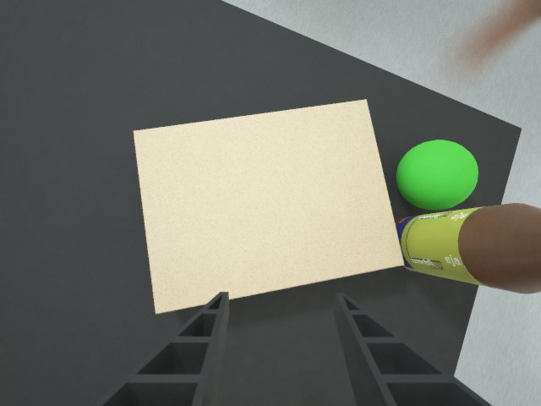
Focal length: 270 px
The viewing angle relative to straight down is 8 deg.
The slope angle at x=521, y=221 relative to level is 67 deg.
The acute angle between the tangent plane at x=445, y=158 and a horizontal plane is 24 deg.
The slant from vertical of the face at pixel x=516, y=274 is 23 deg.
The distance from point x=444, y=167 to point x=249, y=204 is 7 inches.
